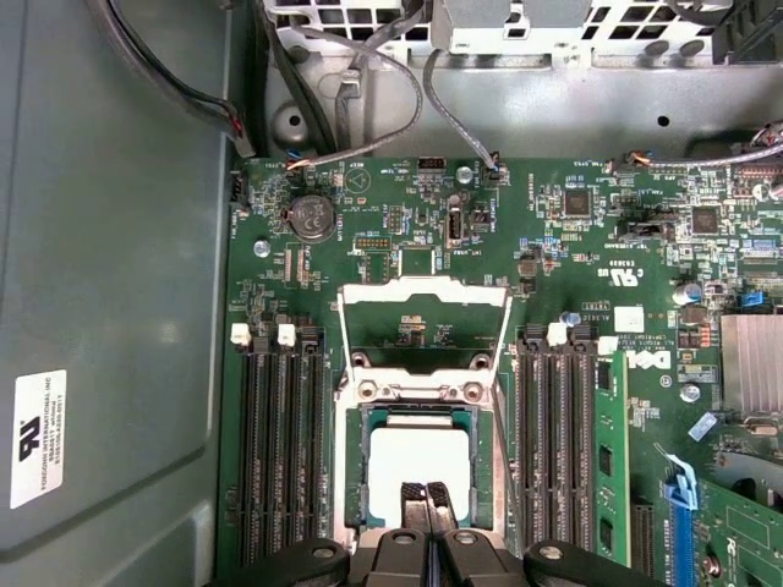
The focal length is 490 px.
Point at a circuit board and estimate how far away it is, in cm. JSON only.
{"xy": [618, 268], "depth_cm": 22.0}
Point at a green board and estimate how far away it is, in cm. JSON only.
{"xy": [540, 231], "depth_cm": 22.3}
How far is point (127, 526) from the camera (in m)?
0.153
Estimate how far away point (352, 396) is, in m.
0.216
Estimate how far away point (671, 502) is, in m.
0.210
